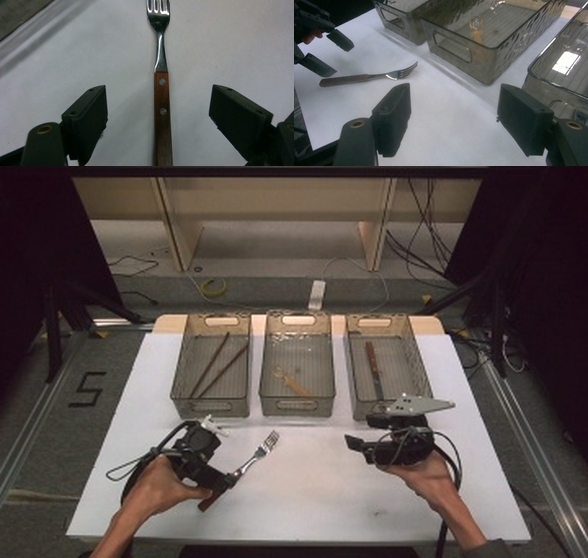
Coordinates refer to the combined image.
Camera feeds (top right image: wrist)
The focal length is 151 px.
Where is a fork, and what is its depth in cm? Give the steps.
Pixel: (368, 77)
Edge pixels: (320, 86), (413, 69)
Apparent size = sqrt((413 - 320)^2 + (86 - 69)^2) = 95 px
Physical size: about 19.0 cm
Distance = focal length * physical size / apparent size = 151 * 19.0 / 95 = 30.2 cm
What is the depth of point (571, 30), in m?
0.229
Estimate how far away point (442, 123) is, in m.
0.214
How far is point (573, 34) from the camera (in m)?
0.275
